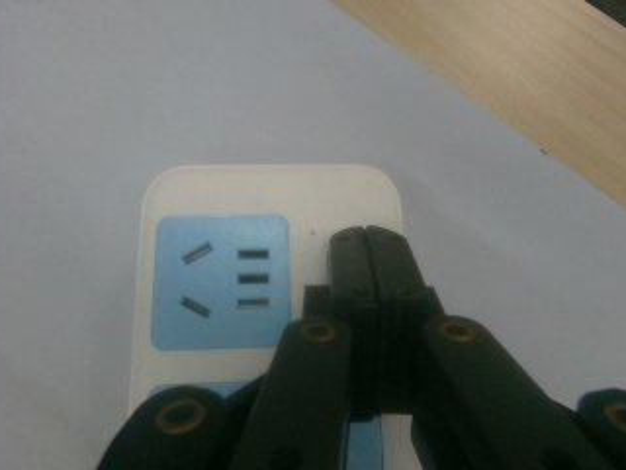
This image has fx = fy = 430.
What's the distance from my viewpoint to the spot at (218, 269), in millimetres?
112
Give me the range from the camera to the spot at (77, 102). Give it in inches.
6.0
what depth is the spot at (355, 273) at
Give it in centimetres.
8.4
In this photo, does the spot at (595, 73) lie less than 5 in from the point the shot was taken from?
No
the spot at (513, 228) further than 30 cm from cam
No
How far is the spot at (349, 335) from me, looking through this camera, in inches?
2.8
